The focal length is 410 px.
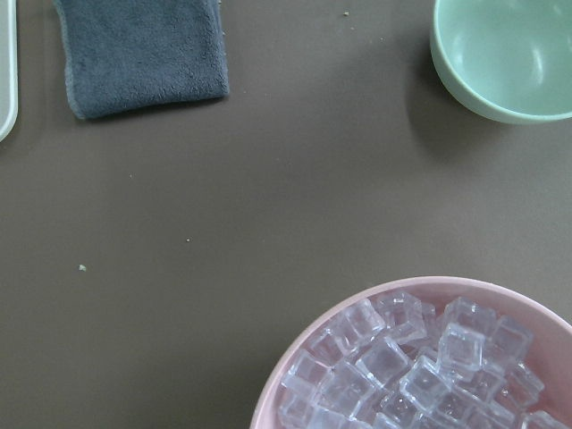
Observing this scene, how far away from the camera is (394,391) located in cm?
24.9

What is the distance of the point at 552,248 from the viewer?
1.013ft

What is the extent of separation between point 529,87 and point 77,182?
1.169ft

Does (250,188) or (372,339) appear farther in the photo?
(250,188)

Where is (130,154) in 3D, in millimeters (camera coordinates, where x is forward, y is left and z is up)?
(326, 123, 47)

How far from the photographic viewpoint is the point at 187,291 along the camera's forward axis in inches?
12.35

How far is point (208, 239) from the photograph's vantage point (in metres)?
0.317

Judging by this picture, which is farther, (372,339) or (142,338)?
(142,338)

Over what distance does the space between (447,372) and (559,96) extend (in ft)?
0.683

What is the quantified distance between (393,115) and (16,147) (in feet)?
0.986

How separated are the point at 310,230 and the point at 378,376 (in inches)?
4.54

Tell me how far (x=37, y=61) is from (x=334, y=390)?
0.340 m

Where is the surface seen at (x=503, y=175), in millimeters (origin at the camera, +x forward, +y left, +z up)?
(316, -165, 29)

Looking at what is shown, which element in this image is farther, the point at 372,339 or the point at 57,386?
the point at 57,386

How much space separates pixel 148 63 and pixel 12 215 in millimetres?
160

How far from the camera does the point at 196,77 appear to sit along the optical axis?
0.319 m

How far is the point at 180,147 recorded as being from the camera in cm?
32.6

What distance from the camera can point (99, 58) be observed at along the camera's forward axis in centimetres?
32.3

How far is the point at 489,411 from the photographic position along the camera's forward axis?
25.1 cm

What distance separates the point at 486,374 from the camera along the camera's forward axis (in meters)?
0.246

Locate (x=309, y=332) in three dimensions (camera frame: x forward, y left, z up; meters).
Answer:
(0.218, -0.012, -0.063)
